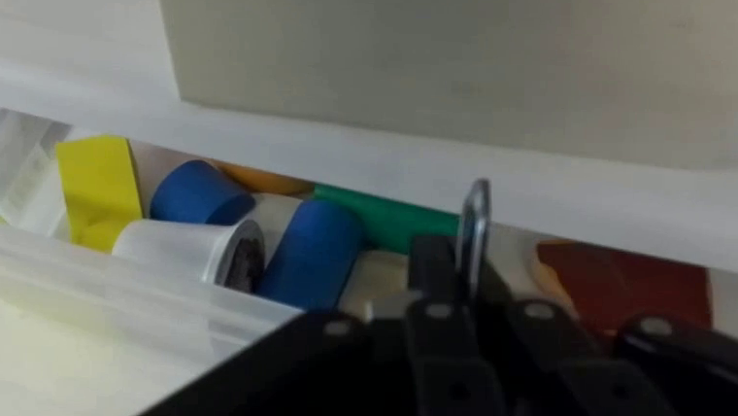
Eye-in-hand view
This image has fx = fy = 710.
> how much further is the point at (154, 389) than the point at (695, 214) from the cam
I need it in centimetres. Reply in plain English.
9.2 cm more distance.
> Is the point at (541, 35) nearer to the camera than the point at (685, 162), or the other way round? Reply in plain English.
That's the point at (541, 35).
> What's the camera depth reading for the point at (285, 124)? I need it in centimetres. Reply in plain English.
Depth: 18.3 cm.
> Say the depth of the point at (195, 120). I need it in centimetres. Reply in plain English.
18.2 cm, roughly.
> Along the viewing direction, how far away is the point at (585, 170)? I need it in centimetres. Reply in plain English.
Its depth is about 18.1 cm.
